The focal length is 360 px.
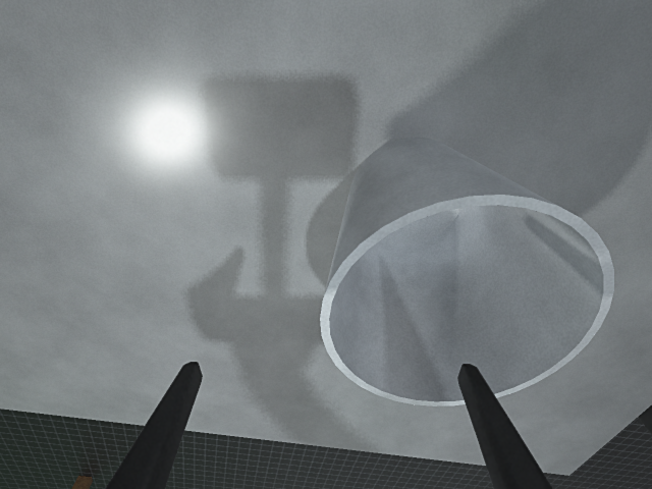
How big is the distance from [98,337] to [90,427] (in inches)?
76.93

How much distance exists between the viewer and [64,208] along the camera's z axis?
0.205 m

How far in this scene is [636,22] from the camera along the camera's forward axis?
15.3cm

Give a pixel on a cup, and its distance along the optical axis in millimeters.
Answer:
[456, 278], 181 millimeters

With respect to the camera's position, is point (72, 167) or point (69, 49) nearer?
point (69, 49)

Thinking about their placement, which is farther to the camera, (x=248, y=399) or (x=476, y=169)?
(x=248, y=399)

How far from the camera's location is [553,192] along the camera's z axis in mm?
196

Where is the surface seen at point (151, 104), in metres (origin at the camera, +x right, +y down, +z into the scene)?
(-0.083, -0.067, 0.173)

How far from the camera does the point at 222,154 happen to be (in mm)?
186

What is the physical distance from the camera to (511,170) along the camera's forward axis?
0.189 metres

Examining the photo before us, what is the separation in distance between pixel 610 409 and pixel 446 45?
32.4cm

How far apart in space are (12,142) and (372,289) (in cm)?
19.6

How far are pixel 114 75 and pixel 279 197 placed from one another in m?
0.094

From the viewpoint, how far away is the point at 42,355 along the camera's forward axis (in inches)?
10.75

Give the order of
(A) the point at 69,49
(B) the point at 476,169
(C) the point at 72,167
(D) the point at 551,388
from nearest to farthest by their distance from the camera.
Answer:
(B) the point at 476,169 < (A) the point at 69,49 < (C) the point at 72,167 < (D) the point at 551,388

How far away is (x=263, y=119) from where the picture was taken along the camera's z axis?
0.580 ft

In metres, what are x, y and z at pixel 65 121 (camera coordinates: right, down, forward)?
(-0.128, -0.060, 0.178)

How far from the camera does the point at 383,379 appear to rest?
143 mm
